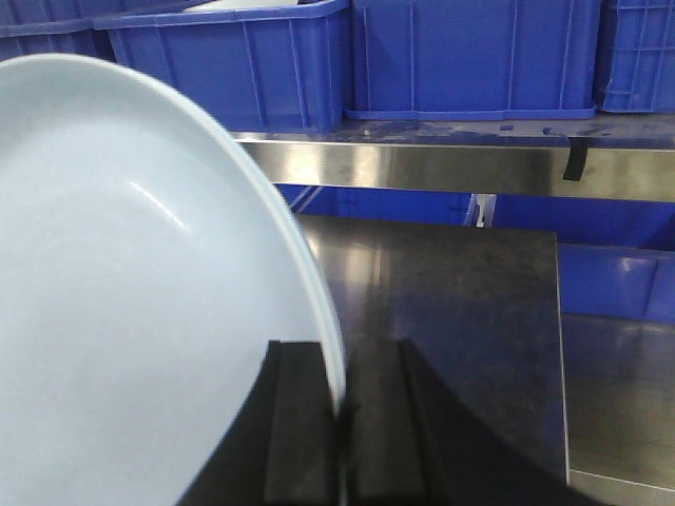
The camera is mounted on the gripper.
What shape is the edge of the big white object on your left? Its edge is smoothly curved, like part of a circle or oval.
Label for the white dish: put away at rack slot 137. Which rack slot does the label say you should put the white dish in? The label says it goes in rack slot 137.
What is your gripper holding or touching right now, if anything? A white plate.
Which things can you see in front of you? I can see a white plate, dark gripper fingers, blue plastic bins and metal shelving.
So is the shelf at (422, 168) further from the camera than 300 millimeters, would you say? Yes
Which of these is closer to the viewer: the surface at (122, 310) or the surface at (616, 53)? The surface at (122, 310)
